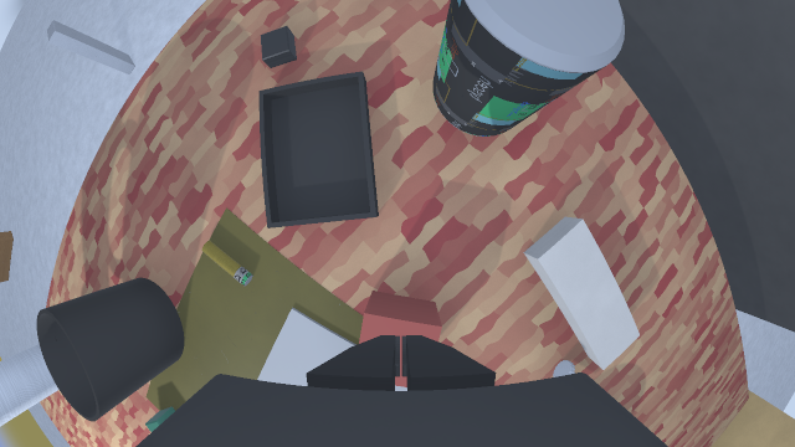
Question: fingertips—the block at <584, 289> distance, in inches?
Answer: The block at <584, 289> is 5.2 in away.

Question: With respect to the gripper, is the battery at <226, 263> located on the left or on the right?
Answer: I'm going with left.

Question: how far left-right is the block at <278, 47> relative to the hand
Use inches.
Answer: For the block at <278, 47>: 3.3 in left.

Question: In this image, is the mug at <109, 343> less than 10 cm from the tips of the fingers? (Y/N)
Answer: N

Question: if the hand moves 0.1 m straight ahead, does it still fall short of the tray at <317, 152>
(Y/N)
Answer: N

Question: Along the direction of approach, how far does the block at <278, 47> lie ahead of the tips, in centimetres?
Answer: Approx. 5.1 cm.

